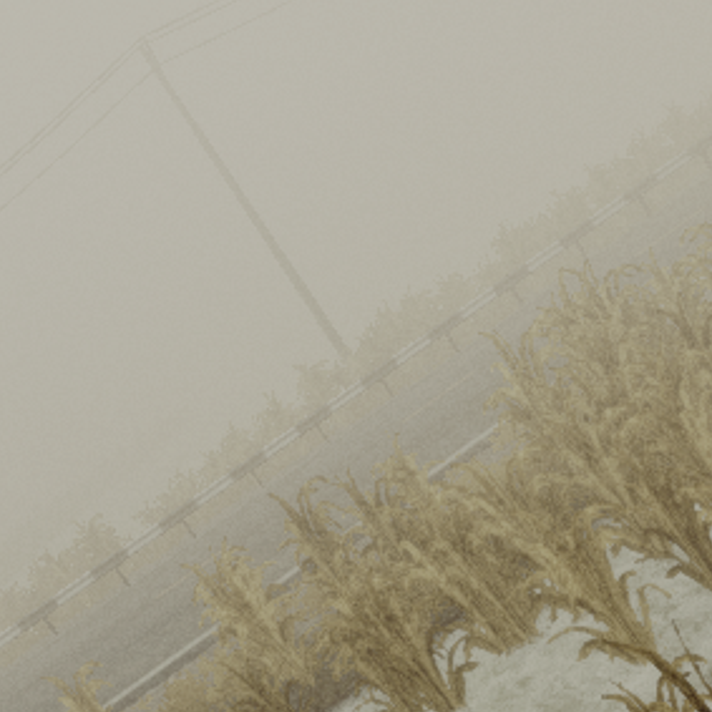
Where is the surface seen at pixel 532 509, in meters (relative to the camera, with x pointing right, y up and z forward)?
(1.52, -1.38, 7.12)

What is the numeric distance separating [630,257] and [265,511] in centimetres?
903

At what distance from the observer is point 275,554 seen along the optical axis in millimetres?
12870

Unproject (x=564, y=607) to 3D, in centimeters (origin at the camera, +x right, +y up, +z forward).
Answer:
(181, -225, 707)

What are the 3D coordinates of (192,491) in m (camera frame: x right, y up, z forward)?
(-4.77, -3.99, 22.58)

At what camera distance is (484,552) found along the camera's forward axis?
6891 millimetres

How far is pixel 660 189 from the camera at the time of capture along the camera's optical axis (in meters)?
23.4

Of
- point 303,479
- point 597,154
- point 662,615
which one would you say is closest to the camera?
point 662,615

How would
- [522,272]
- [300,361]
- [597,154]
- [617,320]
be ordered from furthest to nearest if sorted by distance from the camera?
[597,154] → [300,361] → [522,272] → [617,320]

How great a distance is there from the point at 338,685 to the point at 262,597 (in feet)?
4.29

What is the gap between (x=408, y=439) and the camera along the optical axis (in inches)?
570

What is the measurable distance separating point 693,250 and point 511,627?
9837mm

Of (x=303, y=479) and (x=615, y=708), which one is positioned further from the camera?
(x=303, y=479)

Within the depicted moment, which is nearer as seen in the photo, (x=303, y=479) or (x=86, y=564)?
(x=303, y=479)

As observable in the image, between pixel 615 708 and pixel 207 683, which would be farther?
pixel 207 683

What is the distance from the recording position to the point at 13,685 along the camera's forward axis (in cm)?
1523

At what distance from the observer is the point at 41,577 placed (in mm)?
20764

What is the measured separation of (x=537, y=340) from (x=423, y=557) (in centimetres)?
906

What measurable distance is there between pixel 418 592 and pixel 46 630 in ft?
49.0

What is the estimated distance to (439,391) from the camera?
16581 mm

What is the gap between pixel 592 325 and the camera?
9551 millimetres
